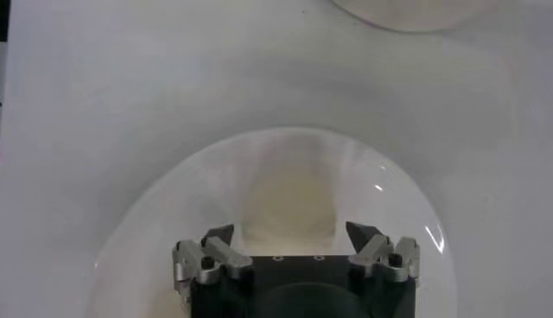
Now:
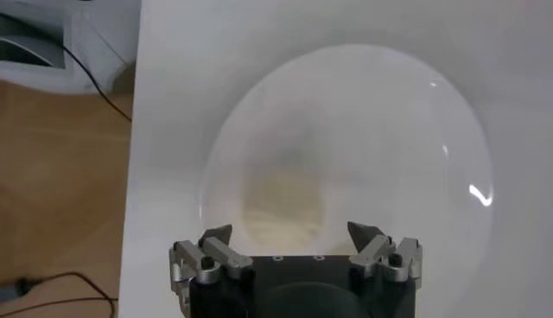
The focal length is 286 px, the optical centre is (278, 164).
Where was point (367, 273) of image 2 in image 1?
on the gripper
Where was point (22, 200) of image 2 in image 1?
out of view
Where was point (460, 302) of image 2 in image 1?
out of view
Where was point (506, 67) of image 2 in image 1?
[459, 135]
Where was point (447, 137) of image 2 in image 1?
[397, 223]
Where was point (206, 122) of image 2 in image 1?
[95, 226]
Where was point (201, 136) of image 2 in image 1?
[89, 245]
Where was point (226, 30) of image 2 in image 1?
[120, 112]
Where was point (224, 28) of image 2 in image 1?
[116, 110]
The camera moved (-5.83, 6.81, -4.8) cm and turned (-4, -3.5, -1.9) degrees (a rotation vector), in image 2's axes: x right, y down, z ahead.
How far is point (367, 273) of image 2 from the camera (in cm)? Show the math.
In image 1: it moves with the camera, so can't triangulate
Estimated depth ≈ 14.9 cm
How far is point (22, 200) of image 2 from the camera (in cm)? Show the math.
In image 1: out of view, so can't triangulate
Estimated depth ≈ 89.6 cm
